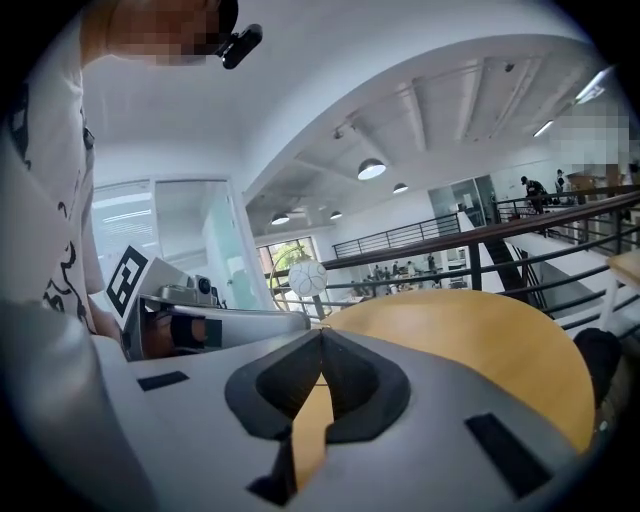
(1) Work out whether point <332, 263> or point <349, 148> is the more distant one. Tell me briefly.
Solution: Comparing point <332, 263> with point <349, 148>, the object at greater depth is point <349, 148>.
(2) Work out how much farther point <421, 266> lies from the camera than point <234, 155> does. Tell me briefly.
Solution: Point <421, 266> is more remote from the camera than point <234, 155> by 3.45 meters.
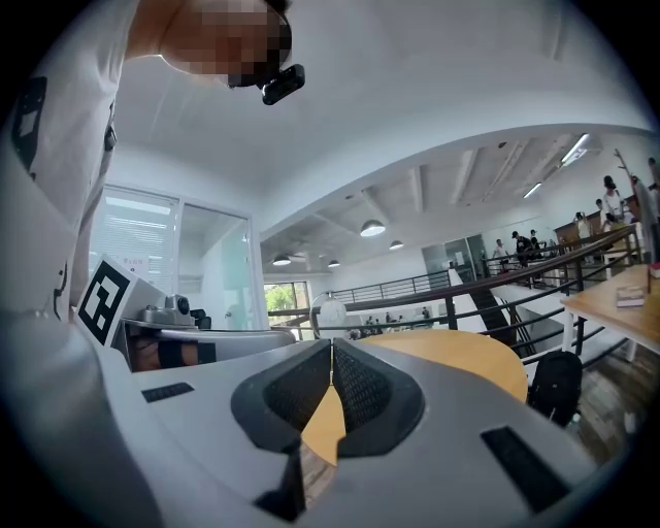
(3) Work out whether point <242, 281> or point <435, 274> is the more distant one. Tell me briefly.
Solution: Comparing point <242, 281> with point <435, 274>, the object at greater depth is point <435, 274>.
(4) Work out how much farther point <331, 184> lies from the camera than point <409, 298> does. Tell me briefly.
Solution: Point <331, 184> is more remote from the camera than point <409, 298> by 0.40 meters.
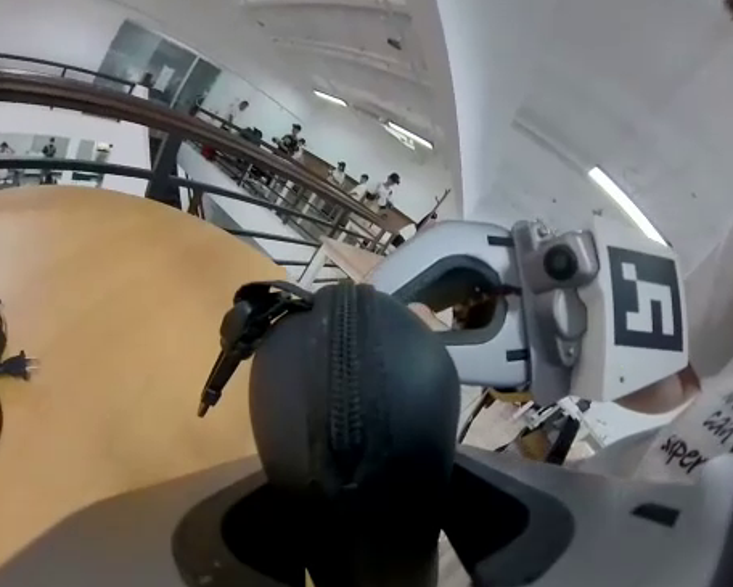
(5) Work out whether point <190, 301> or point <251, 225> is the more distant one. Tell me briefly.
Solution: Comparing point <190, 301> with point <251, 225>, the object at greater depth is point <251, 225>.
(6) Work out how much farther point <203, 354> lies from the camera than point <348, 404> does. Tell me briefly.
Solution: Point <203, 354> is more remote from the camera than point <348, 404> by 0.25 meters.
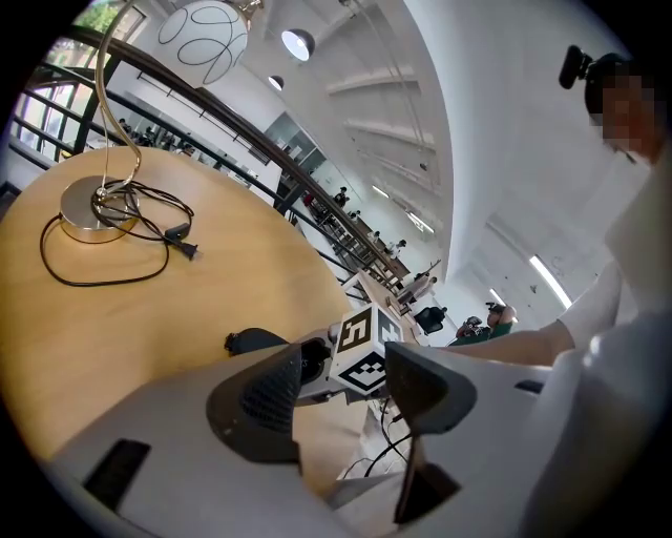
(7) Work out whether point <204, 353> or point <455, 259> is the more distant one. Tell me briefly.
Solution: Comparing point <204, 353> with point <455, 259>, the object at greater depth is point <455, 259>.
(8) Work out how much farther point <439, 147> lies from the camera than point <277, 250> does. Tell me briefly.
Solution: Point <439, 147> is more remote from the camera than point <277, 250> by 0.64 meters.
